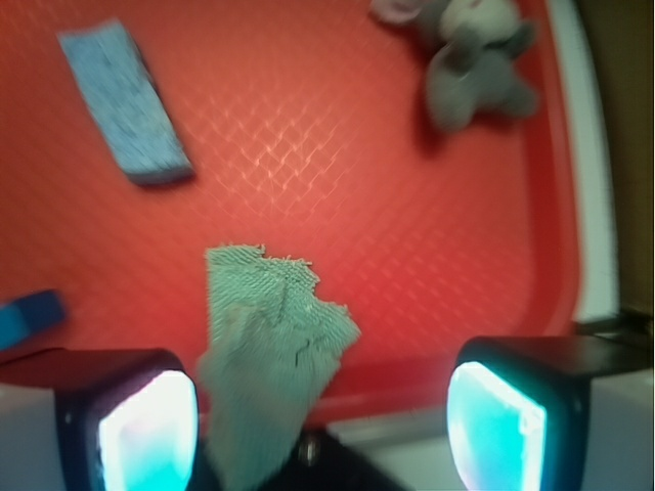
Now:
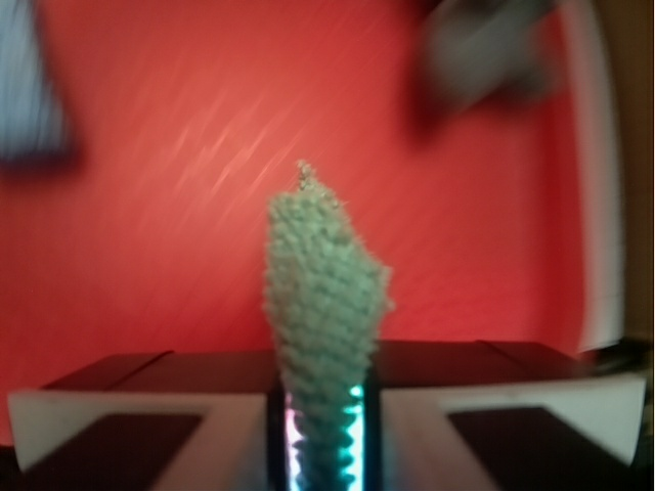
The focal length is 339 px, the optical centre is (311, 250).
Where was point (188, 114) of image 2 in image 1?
[262, 104]
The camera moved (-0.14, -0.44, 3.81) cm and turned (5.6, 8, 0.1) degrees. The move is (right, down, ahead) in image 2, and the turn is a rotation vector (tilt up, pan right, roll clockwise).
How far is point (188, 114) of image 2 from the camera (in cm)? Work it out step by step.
Same point in image 1: (262, 104)
Lens distortion: small
With the camera's turn undone = (262, 104) rotated by (-5.6, -8, -0.1) degrees = (215, 138)
Shift in x = 215 − 188 = 27 px
Pixels from centre = 215 − 311 = -96 px
Depth = (focal length × move right − pixels from centre × move ahead) / shift = (339 × (-0.14) − (-96) × 3.81) / 27 = (-47.46 − (-365.76)) / 27 = 318.3 / 27 = 11.8 cm
